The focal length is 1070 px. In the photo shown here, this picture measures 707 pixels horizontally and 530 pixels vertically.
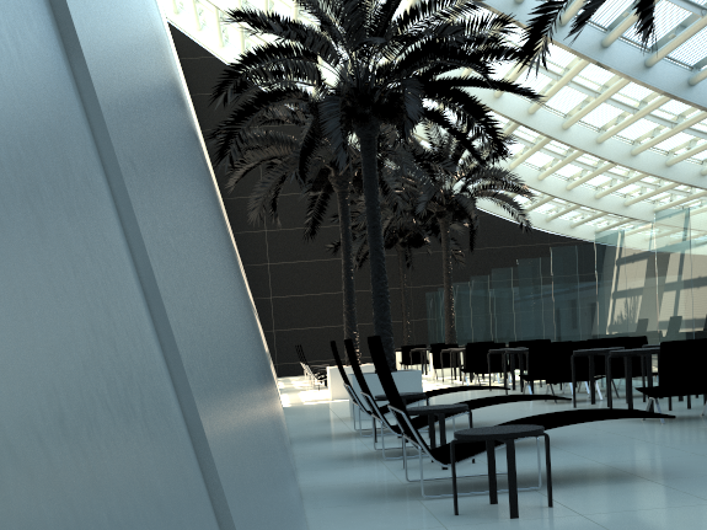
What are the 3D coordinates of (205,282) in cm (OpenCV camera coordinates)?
(-40, 5, 294)

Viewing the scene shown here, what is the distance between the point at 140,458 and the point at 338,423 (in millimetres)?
14133

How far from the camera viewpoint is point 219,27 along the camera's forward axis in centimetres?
3811

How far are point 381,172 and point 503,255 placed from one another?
20.3 meters

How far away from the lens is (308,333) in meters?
40.4

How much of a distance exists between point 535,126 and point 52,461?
28.6m

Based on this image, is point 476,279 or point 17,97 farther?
point 476,279

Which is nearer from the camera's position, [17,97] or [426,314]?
[17,97]

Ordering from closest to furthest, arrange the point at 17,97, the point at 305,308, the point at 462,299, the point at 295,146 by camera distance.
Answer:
the point at 17,97
the point at 295,146
the point at 462,299
the point at 305,308

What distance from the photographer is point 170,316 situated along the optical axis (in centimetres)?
144

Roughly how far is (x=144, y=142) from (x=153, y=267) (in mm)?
775

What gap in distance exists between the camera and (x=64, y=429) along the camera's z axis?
650 mm

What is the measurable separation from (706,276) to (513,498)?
385 inches

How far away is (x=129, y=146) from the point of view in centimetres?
171

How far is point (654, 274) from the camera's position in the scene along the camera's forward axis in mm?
17145

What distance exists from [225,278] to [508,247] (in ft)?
119

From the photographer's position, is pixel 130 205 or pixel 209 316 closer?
pixel 130 205

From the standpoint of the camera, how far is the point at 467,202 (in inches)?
1108

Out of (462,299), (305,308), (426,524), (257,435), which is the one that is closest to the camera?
(257,435)

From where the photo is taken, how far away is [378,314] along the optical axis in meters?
15.8

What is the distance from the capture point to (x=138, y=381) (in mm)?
1062

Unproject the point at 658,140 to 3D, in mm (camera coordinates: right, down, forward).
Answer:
(7282, -2872, 26819)

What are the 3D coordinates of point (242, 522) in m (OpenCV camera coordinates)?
(-0.16, 0.38, 1.54)
